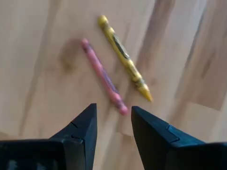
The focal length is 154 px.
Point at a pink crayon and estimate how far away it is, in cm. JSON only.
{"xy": [101, 75], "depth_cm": 15.0}
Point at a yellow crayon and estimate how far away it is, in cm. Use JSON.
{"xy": [124, 57], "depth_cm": 14.7}
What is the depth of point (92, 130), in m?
0.076
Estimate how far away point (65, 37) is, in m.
0.153
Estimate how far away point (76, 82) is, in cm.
15.4
